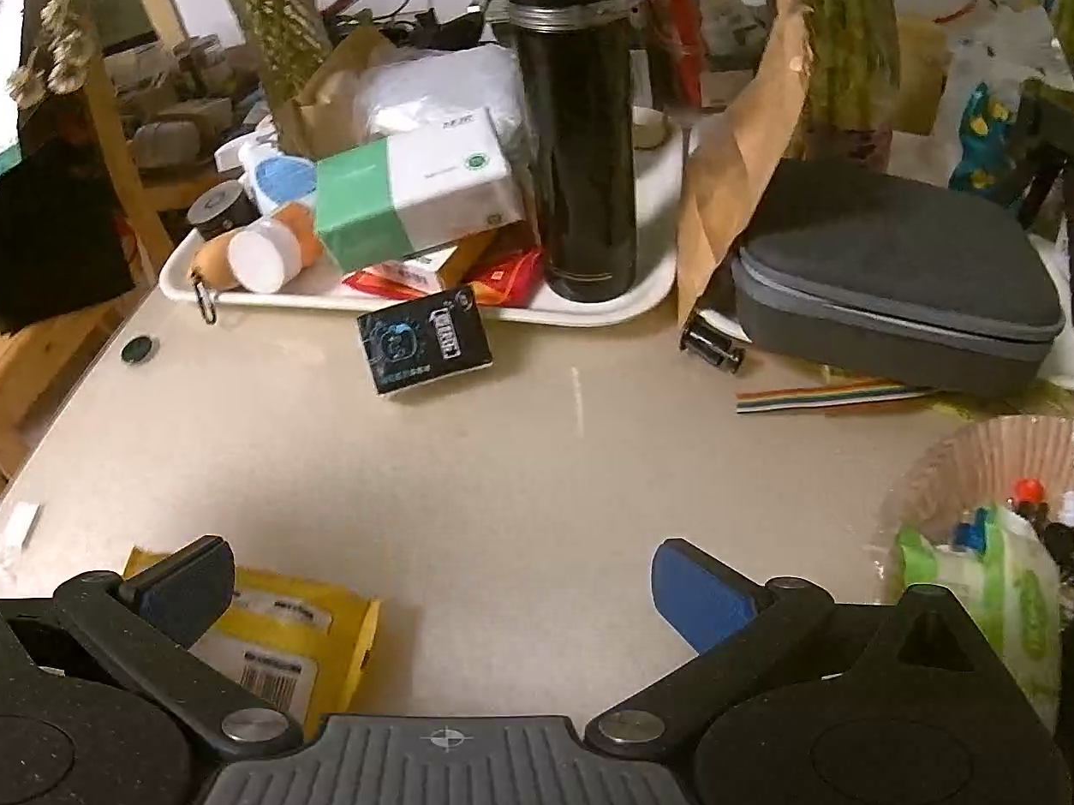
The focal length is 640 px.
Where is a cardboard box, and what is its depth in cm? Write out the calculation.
Pixel: (433, 186)
Edges: (316, 222), (507, 163)
Span in the image = sqrt((507 - 316)^2 + (222 - 163)^2) = 200 px
True span ≈ 13.1 cm
Depth = focal length * true span / span in the image = 640 * 13.1 / 200 = 41.9 cm
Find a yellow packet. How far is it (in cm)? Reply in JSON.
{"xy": [295, 641], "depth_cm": 27.0}
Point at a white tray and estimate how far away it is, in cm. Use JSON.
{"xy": [319, 290], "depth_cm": 48.2}
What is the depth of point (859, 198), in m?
0.32
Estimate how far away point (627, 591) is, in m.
0.29
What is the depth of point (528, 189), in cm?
41.1
